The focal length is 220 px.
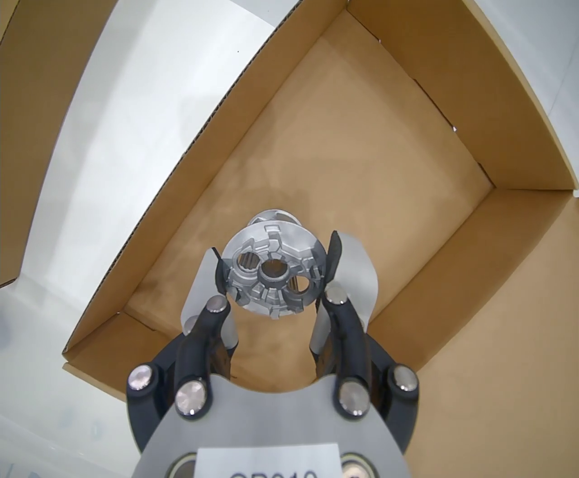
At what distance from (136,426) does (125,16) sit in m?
0.242

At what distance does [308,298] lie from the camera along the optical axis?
0.375 feet

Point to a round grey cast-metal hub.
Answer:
(271, 275)

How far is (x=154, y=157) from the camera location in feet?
0.559

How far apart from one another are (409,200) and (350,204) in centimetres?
5.5

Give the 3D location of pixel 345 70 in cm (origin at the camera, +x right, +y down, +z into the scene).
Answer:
(4.9, -13.0, 16.2)

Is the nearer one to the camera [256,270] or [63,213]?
[256,270]

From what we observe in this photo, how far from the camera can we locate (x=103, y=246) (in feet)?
0.604

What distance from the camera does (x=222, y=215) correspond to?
0.183 m

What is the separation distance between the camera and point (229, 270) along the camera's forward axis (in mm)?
112

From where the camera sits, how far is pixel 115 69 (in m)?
0.152

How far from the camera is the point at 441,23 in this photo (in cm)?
11.4

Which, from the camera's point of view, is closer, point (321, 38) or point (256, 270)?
point (256, 270)

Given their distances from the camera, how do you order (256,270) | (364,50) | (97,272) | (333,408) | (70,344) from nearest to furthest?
1. (333,408)
2. (256,270)
3. (70,344)
4. (364,50)
5. (97,272)

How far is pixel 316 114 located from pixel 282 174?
5.4 cm

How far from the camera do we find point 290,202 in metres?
0.184

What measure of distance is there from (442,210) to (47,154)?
33.5 centimetres

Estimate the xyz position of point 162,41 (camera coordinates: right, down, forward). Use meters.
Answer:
(-0.088, -0.145, 0.150)
